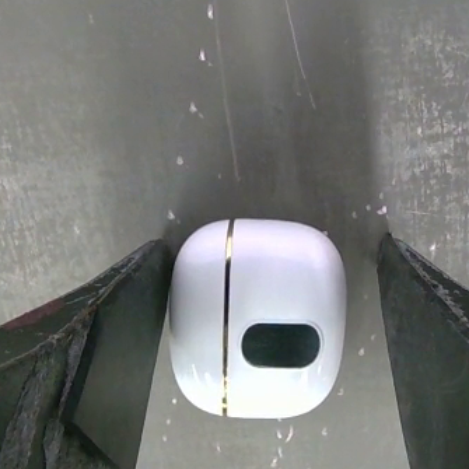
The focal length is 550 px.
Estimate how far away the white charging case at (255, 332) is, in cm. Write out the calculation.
True span ~ 5.2 cm
Endpoints: (253, 418), (259, 218)
Apparent span = sqrt((259 - 253)**2 + (418 - 218)**2) = 200 px
Distance from the camera = focal length * true span / apparent span = 550 * 5.2 / 200 = 14.3 cm
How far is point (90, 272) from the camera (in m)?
0.15
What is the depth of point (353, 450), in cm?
16.9
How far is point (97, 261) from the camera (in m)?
0.15
